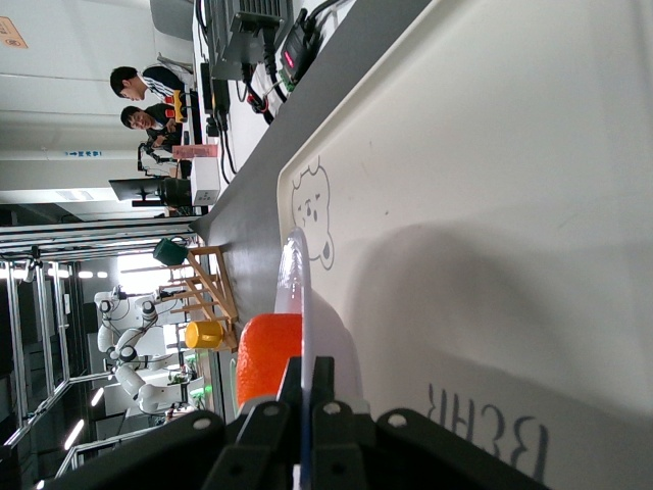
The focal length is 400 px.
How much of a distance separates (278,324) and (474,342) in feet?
0.33

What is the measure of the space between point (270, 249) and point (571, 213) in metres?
0.44

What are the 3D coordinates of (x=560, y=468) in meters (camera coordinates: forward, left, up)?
(0.146, -0.086, -0.083)

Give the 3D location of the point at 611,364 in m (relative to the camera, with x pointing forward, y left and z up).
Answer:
(0.126, -0.090, -0.038)

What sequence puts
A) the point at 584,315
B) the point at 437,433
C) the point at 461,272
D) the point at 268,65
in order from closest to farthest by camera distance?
the point at 437,433 < the point at 584,315 < the point at 461,272 < the point at 268,65

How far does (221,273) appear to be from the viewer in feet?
3.39

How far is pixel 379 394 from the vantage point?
10.92 inches

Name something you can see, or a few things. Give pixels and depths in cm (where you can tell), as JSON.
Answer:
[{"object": "tray", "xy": [490, 234], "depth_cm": 17.0}, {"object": "orange", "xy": [266, 357], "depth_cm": 19.6}, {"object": "plate", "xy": [291, 276]}]

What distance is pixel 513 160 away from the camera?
0.509ft

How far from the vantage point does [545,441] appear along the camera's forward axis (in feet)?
0.50

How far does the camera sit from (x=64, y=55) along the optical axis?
128.38 inches

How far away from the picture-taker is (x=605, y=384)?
12.8cm

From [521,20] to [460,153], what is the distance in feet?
0.18

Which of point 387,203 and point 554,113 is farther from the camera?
point 387,203

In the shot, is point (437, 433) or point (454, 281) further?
point (454, 281)

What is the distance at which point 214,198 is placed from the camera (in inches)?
44.62

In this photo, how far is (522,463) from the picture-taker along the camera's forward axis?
162mm

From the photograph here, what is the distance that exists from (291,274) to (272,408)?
13.1cm
